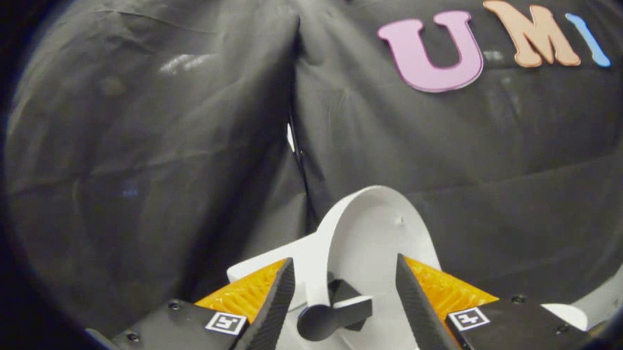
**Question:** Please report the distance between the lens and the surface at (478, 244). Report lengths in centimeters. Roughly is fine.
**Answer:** 51

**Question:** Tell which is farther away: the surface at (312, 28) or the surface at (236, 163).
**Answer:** surface at (312, 28)

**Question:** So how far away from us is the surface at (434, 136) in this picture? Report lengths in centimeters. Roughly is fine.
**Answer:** 55

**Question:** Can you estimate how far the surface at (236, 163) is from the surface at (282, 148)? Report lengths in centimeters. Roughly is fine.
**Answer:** 18

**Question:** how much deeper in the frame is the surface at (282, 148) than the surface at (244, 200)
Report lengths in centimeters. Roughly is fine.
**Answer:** 14

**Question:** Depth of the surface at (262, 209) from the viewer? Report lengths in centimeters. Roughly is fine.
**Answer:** 54

